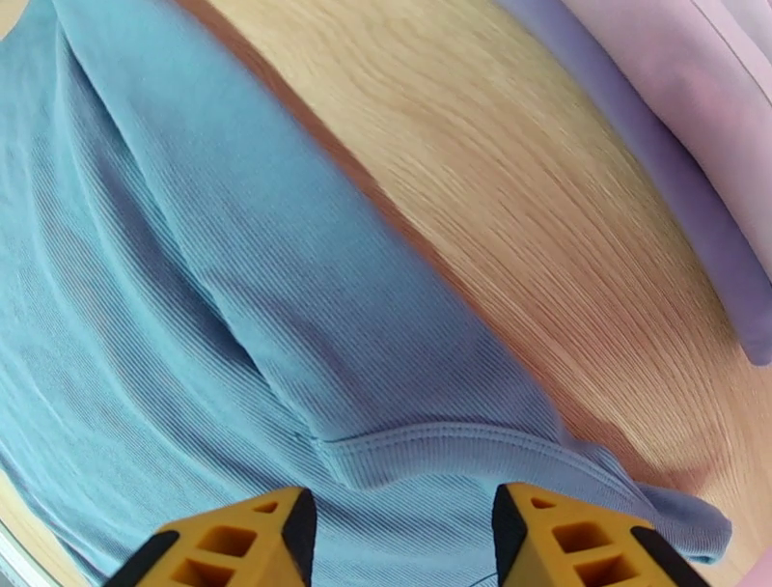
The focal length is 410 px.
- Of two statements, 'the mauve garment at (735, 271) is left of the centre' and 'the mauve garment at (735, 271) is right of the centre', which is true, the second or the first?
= the second
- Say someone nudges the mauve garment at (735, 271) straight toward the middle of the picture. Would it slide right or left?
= left
